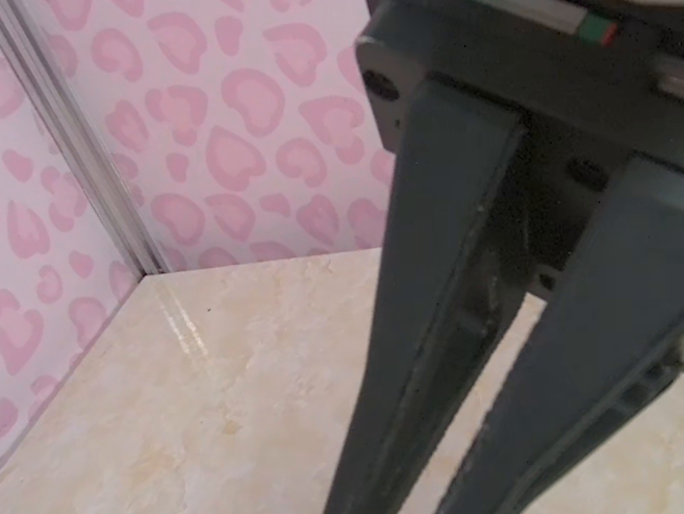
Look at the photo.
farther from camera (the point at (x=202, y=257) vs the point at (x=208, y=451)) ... The point at (x=202, y=257)
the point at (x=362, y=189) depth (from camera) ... 0.796 metres
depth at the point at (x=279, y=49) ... 0.733 metres
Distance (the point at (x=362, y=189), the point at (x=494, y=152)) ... 0.686 metres
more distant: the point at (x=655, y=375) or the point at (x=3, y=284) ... The point at (x=3, y=284)
